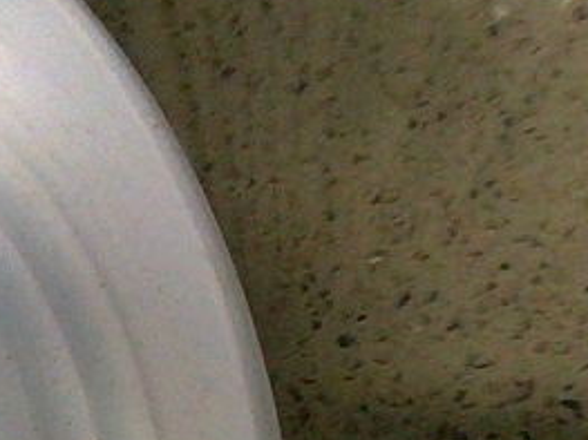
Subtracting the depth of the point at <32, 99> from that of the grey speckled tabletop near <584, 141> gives 0.042 m.
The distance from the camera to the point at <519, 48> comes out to 0.168 m.
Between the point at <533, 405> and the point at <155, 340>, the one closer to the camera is the point at <155, 340>.
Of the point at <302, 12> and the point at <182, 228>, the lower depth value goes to the point at <182, 228>.
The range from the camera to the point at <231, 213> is 0.156 m.
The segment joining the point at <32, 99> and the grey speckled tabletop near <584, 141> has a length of 0.094 m.
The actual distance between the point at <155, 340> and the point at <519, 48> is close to 0.090 m.
